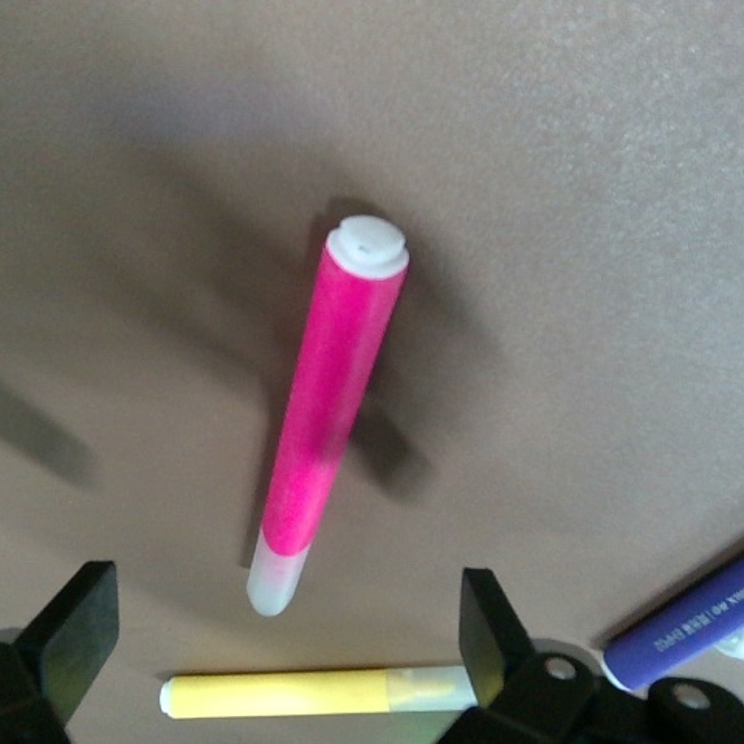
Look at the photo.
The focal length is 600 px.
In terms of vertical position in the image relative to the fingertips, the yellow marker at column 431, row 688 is further down.
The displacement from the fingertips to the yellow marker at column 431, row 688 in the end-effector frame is 51 millimeters right, 63 millimeters down and 62 millimeters forward.
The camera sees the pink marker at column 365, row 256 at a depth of 105 millimeters.
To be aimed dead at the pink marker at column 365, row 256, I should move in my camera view up.
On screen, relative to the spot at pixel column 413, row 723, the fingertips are higher.
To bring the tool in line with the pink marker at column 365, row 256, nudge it right.
